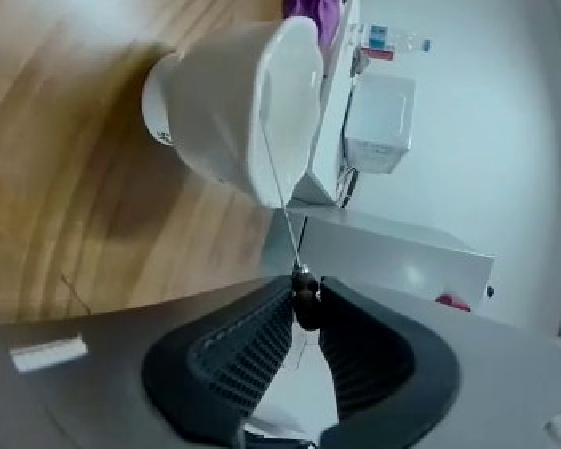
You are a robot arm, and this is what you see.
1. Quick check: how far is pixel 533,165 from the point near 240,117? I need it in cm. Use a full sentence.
A straight line from pixel 533,165 to the point near 240,117 would be 208.3 cm long.
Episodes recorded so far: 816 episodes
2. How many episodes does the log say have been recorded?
816 episodes
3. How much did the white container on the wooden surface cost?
The photo can't tell us what the white container cost.
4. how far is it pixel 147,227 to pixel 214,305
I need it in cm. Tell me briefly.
The straight-line distance between pixel 147,227 and pixel 214,305 is 10.4 cm.
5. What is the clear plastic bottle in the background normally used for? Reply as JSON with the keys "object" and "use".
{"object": "clear plastic bottle", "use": "holding liquids such as drinking water"}
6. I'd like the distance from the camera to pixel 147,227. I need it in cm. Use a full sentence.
As far as I can tell, pixel 147,227 is 16.3 cm from the camera.
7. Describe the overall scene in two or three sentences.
A black two-fingered gripper holds the end of a thin metal utensil that reaches into a white container on a wooden surface. The view is turned on its side, with white furniture, a clear plastic bottle and a pale wall in the background. A bit of purple material shows near the top edge.
